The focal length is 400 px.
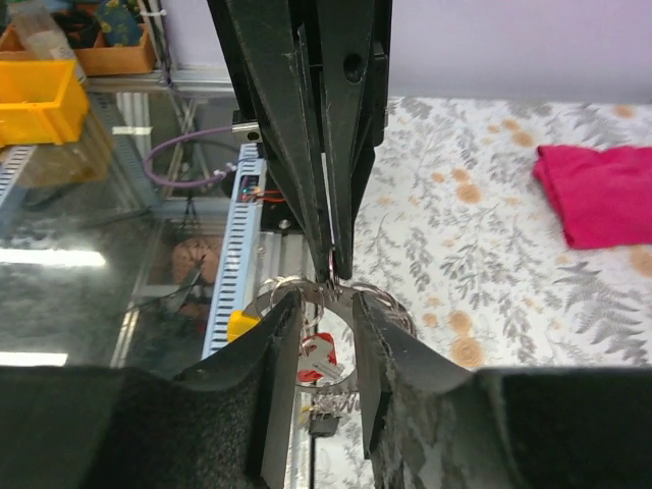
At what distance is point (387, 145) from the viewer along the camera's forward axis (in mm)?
680

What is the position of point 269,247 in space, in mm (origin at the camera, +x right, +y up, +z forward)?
(-83, 3, 555)

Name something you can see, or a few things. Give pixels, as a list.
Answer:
- red-tagged key (323, 357)
- keyring (392, 304)

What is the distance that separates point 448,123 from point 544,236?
0.268 m

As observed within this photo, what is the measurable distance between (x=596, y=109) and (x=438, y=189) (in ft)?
1.334

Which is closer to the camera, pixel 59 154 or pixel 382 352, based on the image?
pixel 382 352

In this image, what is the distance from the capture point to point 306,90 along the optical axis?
144mm

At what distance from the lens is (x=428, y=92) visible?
80.6 centimetres

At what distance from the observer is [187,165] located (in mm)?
639

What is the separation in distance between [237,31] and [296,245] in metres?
0.432

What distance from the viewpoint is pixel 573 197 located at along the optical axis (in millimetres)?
587

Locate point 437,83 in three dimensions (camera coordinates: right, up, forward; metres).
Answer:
(0.218, 0.336, 0.803)

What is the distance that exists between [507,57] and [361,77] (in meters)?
0.765

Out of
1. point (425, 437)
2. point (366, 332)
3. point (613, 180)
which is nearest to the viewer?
point (425, 437)

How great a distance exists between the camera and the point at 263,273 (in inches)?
20.93

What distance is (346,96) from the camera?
144 millimetres

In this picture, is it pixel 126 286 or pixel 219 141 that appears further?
pixel 219 141

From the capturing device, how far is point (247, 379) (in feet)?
0.230
